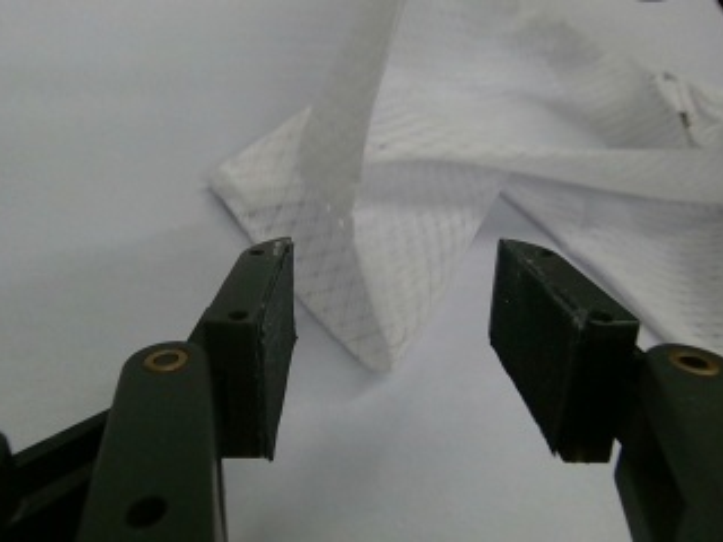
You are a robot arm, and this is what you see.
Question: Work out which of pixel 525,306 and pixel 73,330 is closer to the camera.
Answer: Pixel 525,306.

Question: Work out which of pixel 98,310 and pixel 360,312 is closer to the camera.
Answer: Pixel 98,310.

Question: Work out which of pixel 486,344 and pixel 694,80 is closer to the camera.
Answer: Pixel 486,344.

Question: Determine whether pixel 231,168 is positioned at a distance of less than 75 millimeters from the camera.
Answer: No.

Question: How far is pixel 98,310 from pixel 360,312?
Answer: 73 millimeters.

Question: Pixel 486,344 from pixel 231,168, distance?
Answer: 106 millimeters.

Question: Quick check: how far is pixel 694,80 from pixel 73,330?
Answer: 449 millimeters.

